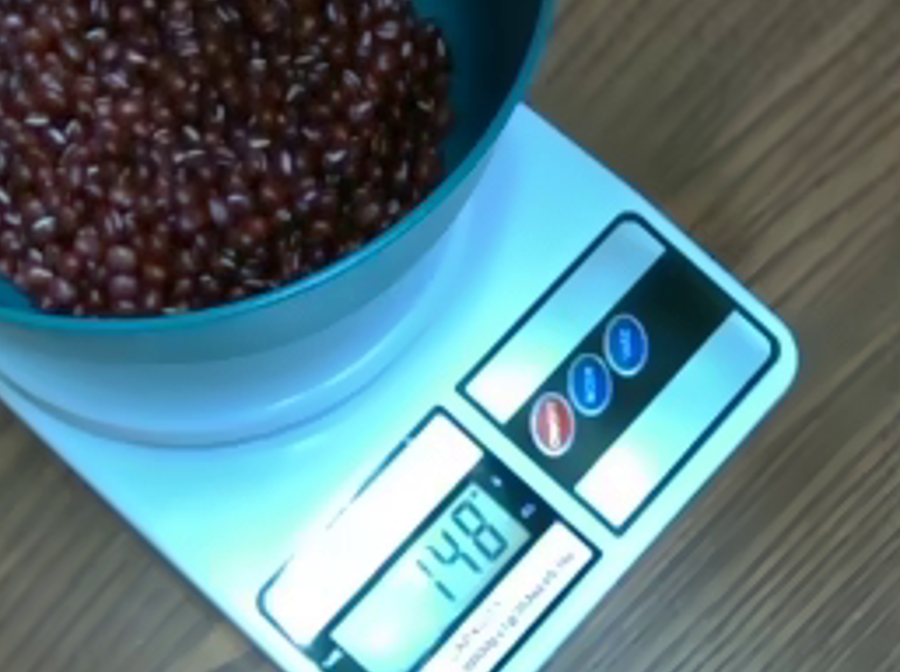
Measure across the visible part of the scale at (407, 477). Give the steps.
True size ≈ 14.9 cm
Opposite edges: (176, 563), (573, 148)
Size in the image = √((573 − 176)² + (563 − 148)²) = 574 px
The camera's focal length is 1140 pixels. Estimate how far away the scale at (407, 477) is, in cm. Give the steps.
Distance from the camera = focal length × true size ÷ size in the image = 1140 × 14.9 ÷ 574 = 29.6 cm
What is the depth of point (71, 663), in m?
0.293
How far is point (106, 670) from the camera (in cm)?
29.3
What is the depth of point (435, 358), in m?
0.288
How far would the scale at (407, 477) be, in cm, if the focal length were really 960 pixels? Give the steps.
Distance from the camera = focal length × true size ÷ size in the image = 960 × 14.9 ÷ 574 = 24.9 cm
